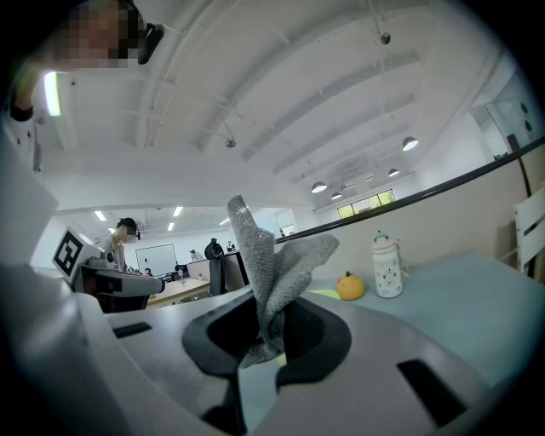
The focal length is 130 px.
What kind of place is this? A large indoor workspace
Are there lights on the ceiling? Yes, several.
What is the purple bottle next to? The bottle isn't purple; it's whitish, and it stands next to a small orange-yellow object.
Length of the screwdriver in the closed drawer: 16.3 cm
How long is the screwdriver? 16.3 cm
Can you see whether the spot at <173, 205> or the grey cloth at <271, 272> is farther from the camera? spot at <173, 205>
